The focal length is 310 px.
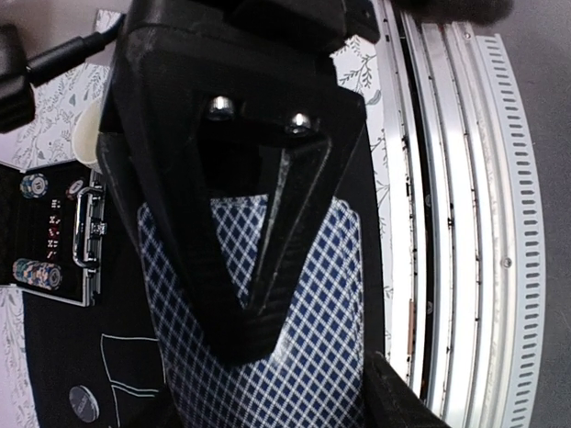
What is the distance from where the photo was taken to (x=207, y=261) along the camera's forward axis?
74 millimetres

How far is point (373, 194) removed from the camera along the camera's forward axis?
0.306 meters

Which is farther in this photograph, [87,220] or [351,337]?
[87,220]

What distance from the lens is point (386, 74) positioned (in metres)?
0.323

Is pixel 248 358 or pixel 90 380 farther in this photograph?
pixel 90 380

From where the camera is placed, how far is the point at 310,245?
8.5cm

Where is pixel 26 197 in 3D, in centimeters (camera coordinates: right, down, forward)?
(-43.9, -2.5, 40.3)

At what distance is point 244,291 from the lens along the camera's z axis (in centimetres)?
8.2

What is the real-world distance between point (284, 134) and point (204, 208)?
30mm

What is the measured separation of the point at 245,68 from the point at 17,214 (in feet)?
1.803

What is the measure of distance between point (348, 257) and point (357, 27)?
64 mm

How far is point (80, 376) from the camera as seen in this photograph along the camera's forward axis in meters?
0.356

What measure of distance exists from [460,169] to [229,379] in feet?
1.002

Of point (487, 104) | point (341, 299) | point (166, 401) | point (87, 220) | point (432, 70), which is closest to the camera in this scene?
point (166, 401)

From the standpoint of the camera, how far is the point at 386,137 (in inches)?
12.32

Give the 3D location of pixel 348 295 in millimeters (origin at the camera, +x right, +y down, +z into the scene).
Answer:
(18, 23, 84)

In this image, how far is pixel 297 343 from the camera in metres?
0.080

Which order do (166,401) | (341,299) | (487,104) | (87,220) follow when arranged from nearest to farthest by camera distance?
1. (166,401)
2. (341,299)
3. (487,104)
4. (87,220)

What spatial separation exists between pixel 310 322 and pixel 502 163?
1.018 ft

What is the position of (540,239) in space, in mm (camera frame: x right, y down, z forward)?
(271, 28, 256)

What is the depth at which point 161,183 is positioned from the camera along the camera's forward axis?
0.216 ft

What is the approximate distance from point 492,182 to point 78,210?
0.482 m

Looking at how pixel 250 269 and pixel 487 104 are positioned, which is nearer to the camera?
pixel 250 269
